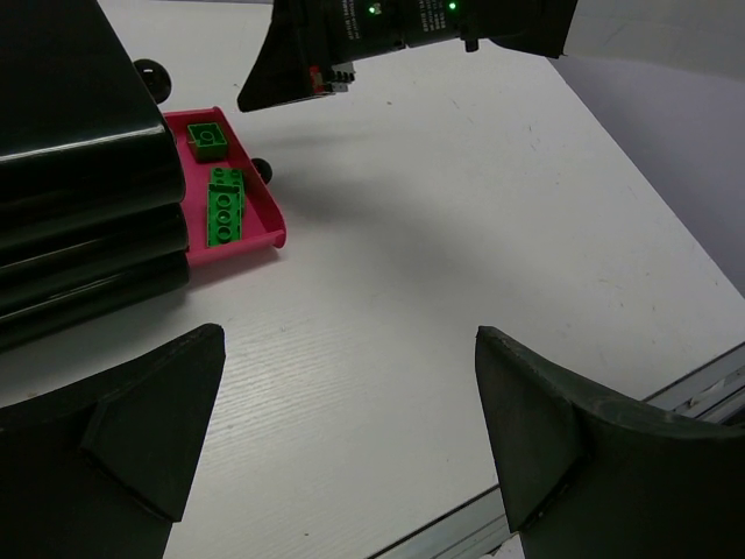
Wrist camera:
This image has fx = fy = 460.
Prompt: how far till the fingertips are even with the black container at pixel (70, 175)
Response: For the fingertips to be even with the black container at pixel (70, 175), the arm must advance 121mm.

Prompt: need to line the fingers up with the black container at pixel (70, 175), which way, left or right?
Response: Relative to my fingers, the black container at pixel (70, 175) is on my left.

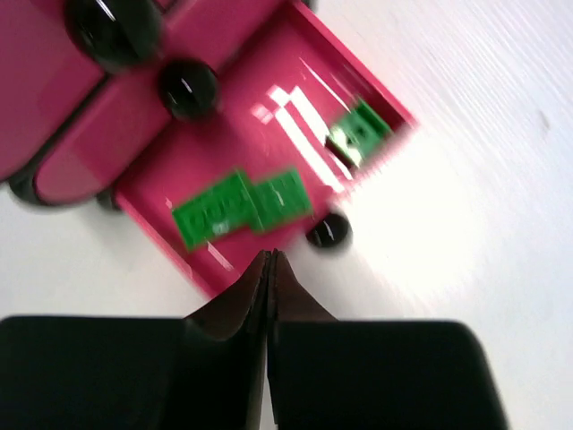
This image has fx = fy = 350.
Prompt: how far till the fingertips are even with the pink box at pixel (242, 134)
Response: For the fingertips to be even with the pink box at pixel (242, 134), the arm must advance 125mm.

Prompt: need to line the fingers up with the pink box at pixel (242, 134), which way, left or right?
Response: Relative to my fingers, the pink box at pixel (242, 134) is on my left.

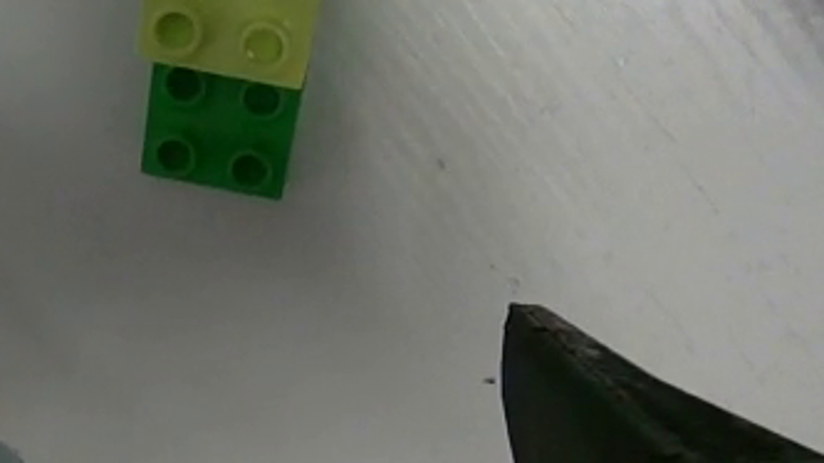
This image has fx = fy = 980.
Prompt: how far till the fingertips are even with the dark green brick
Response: For the fingertips to be even with the dark green brick, the arm must advance 60mm.

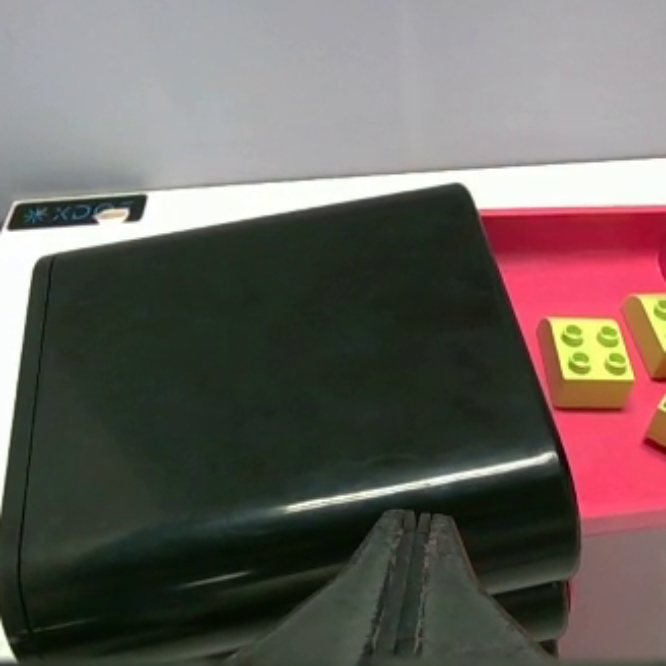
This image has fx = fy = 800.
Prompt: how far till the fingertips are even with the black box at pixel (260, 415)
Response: For the fingertips to be even with the black box at pixel (260, 415), the arm must advance 104mm.

